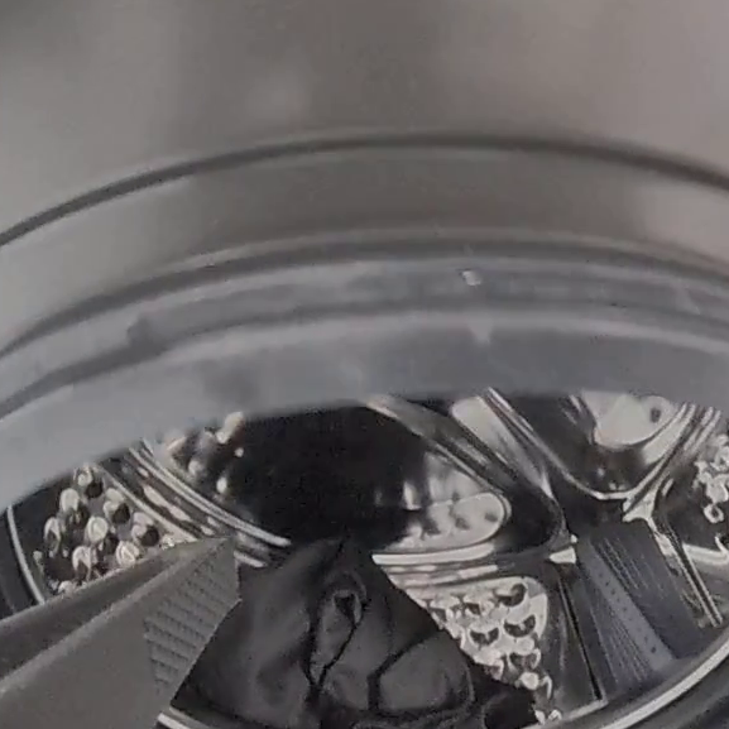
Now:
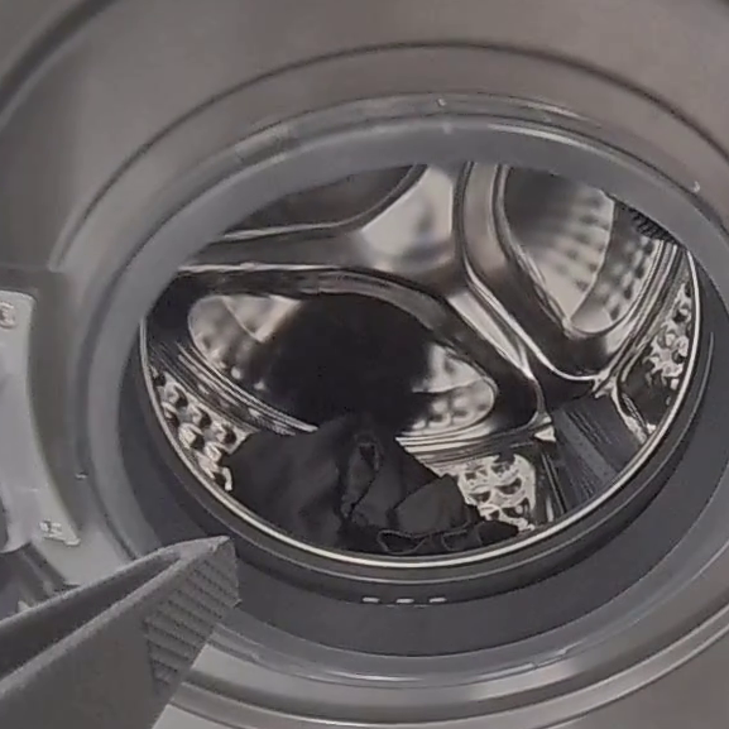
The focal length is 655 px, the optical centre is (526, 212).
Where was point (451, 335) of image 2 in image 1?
[451, 445]
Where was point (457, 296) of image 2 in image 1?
[464, 405]
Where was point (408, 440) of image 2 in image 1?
[393, 560]
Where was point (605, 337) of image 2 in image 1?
[644, 449]
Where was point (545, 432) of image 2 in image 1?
[562, 555]
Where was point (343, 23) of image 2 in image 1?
[249, 82]
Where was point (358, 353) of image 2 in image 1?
[336, 454]
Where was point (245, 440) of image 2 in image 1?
hidden
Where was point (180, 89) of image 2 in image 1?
out of view
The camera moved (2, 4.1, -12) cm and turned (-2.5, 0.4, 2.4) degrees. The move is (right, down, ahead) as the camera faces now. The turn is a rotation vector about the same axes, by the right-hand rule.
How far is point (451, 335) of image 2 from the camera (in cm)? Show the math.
Match in image 1: (451, 445)
Lens distortion: too large to triangulate
Depth by eye ≈ 58.9 cm
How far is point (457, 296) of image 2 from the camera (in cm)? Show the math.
Match in image 1: (464, 405)
Lens distortion: small
Without the rotation = (464, 405) rotated by (2.5, -0.4, -2.4) degrees = (468, 377)
Shift in y = 377 - 296 = 81 px
Pixels from centre = 377 - 212 = 165 px
Depth = (focal length * move down - pixels from centre * move ahead) / shift = (655 * 4.1 - 165 * (-12)) / 81 = (2685.5 - (-1980)) / 81 = 4665.5 / 81 = 57.6 cm
